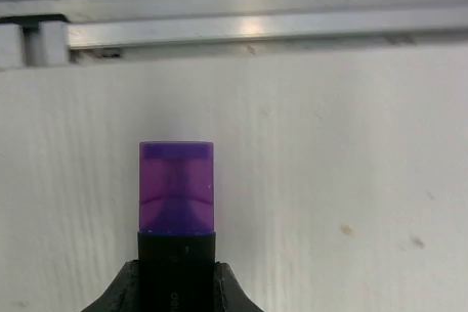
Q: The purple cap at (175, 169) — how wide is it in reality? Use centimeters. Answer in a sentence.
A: The real width of the purple cap at (175, 169) is roughly 2.4 cm.
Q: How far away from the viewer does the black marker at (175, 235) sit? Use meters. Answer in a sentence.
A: Along the camera's viewing axis, the black marker at (175, 235) is 0.132 m out.
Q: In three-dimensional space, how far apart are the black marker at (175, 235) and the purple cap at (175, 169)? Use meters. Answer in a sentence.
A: The distance of the black marker at (175, 235) from the purple cap at (175, 169) is about 0.022 m.
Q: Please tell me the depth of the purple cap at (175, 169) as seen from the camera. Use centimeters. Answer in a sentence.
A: From the lens, the purple cap at (175, 169) is about 13.0 cm away.
